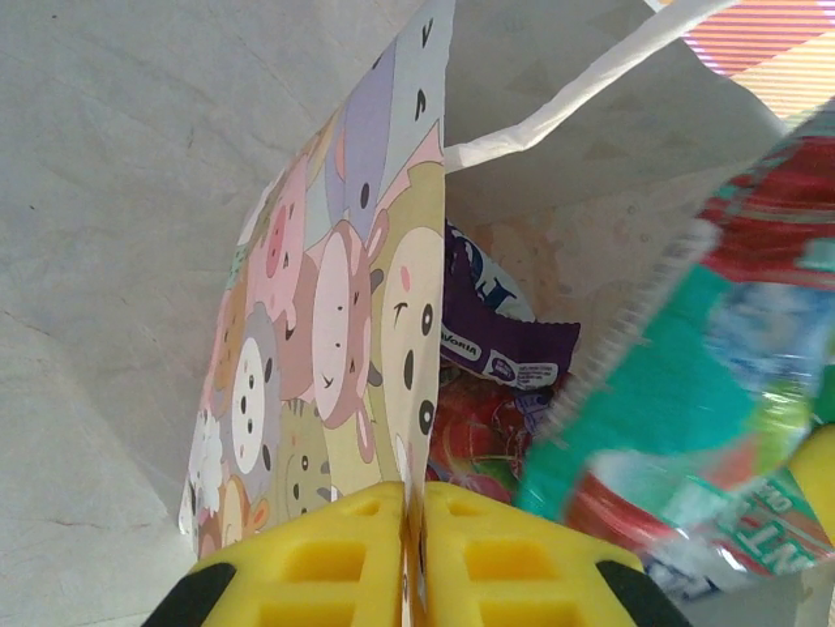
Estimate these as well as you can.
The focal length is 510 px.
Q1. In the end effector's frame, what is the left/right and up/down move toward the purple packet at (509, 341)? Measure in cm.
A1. Shift 4 centimeters to the right and 2 centimeters down.

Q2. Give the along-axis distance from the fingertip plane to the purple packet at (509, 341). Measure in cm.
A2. 10 centimeters ahead.

